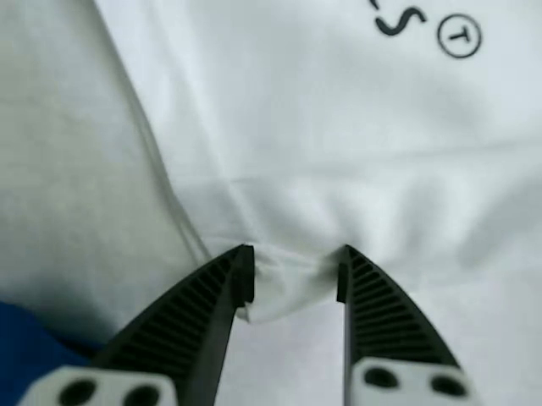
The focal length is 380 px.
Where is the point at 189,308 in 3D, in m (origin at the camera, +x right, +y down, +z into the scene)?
(-0.019, 0.028, 0.098)

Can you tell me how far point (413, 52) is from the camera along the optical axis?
0.368 ft

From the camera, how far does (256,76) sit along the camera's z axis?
112 mm

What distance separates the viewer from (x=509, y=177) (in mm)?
121

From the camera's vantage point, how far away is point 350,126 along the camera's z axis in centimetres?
11.8

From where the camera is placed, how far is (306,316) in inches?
5.20

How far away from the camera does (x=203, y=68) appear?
110 mm

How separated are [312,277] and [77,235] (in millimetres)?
78

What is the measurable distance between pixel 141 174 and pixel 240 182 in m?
0.03

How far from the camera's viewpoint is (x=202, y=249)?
0.412 ft

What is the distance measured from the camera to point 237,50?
0.11 m

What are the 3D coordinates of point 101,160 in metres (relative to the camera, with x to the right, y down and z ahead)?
(-0.048, -0.011, 0.116)

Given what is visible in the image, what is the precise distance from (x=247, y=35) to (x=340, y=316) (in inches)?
3.68

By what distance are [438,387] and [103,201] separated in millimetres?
101

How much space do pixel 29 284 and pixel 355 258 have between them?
10.9 centimetres

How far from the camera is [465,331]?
12.9 cm

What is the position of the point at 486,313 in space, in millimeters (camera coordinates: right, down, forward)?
(74, 38, 127)

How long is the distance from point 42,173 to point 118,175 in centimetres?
2.3
